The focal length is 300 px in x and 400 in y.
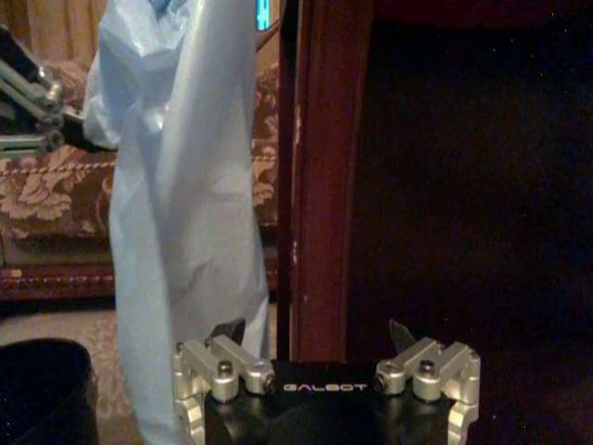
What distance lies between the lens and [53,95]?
0.888 feet

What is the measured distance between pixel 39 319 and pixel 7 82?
1.07m

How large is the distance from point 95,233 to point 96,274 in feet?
0.51

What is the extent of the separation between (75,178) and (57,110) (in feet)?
2.46

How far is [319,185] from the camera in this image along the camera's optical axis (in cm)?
33.7

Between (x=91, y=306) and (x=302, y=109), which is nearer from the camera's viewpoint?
(x=302, y=109)

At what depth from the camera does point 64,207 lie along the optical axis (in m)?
0.88

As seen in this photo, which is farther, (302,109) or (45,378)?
(45,378)

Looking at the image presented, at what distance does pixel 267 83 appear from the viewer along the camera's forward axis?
1.55 meters

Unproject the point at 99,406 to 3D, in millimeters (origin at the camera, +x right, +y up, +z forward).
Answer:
(-504, -335, 747)

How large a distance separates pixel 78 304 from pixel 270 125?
0.99 meters

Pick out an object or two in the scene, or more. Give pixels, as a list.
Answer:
- hanging bag (185,214)

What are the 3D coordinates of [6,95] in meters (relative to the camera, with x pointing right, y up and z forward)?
(-0.259, 0.088, 0.263)

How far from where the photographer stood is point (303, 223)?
1.146ft

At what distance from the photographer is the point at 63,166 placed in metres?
0.88

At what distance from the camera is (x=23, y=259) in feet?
3.16

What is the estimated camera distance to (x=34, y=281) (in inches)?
38.36

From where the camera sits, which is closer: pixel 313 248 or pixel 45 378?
pixel 313 248
